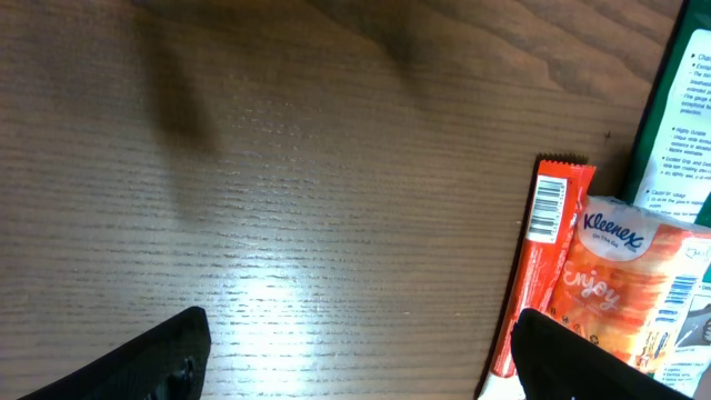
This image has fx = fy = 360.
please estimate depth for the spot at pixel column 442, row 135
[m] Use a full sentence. The camera is separated from the spot at pixel column 442, row 135 by 0.160 meters.
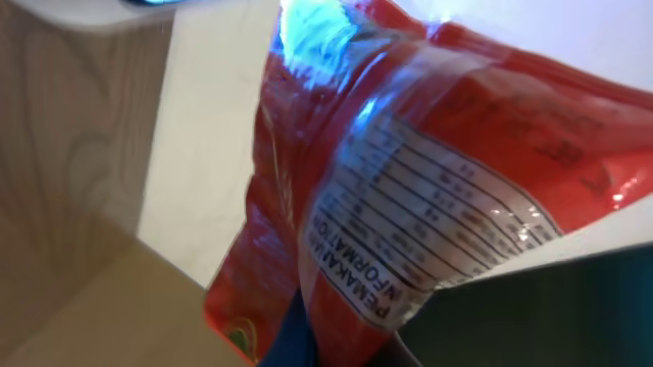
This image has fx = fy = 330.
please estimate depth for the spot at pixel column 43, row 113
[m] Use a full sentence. The camera is separated from the spot at pixel column 43, row 113 by 0.221 meters.
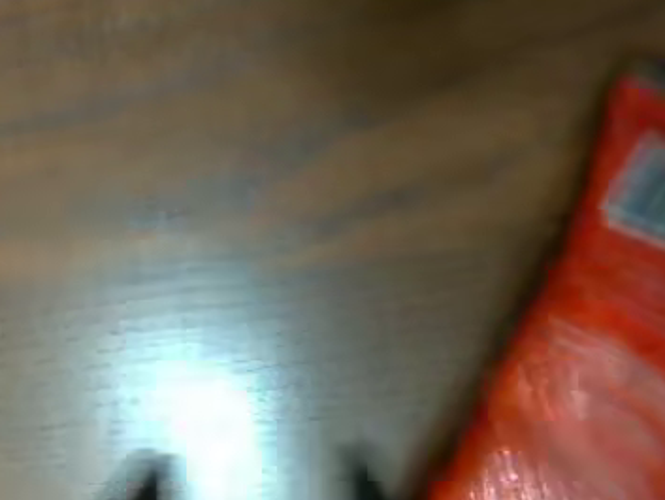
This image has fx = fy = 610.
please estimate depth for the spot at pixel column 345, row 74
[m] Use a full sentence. The camera is separated from the spot at pixel column 345, row 74 by 0.161 meters.
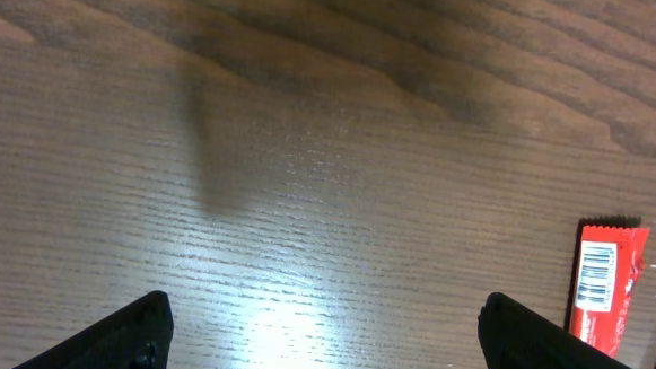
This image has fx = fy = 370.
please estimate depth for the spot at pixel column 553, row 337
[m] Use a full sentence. The camera is separated from the spot at pixel column 553, row 337 by 0.069 meters.
